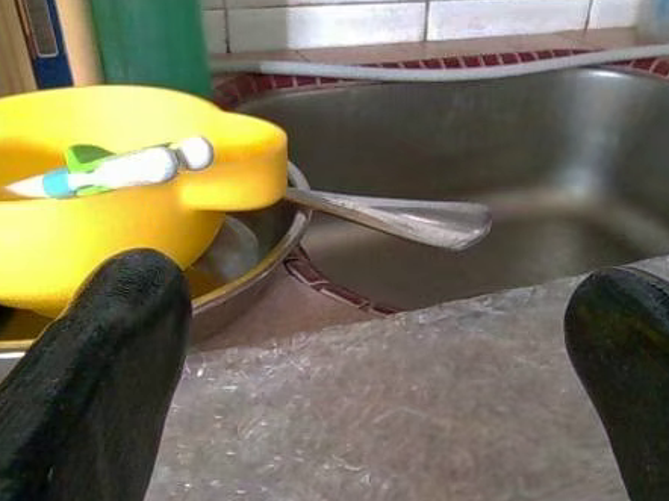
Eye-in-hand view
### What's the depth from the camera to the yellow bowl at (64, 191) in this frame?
about 15.8 centimetres

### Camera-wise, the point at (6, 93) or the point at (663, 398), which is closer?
the point at (663, 398)

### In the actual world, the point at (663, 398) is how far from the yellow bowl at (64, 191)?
about 14.3 centimetres

